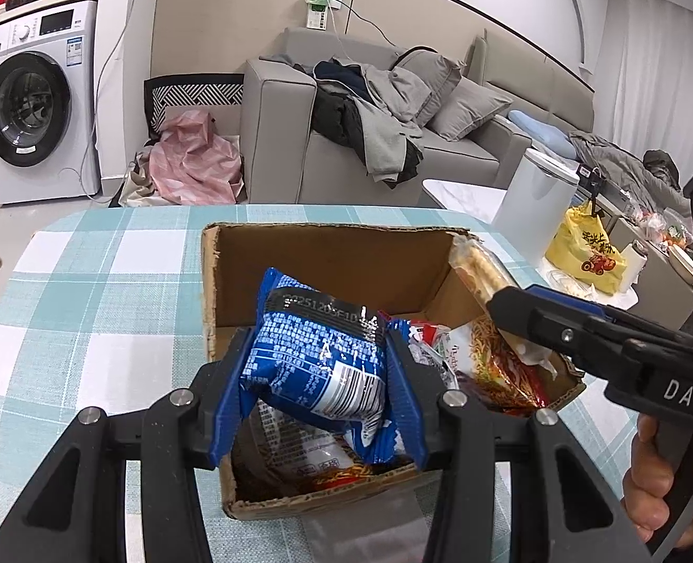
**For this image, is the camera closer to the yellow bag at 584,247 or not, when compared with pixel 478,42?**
yes

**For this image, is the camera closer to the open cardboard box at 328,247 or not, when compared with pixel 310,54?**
yes

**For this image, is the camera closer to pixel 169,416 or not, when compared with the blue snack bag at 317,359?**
yes

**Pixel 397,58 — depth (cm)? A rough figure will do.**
197 centimeters

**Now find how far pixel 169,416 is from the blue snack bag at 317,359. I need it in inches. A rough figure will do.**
2 inches

